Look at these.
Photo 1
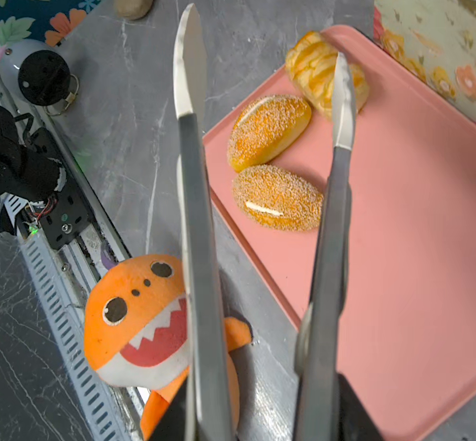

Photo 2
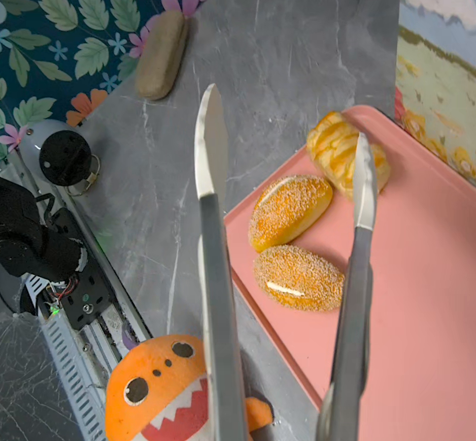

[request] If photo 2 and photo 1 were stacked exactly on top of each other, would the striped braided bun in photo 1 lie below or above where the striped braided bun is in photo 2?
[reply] above
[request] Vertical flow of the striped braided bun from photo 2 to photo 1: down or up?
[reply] up
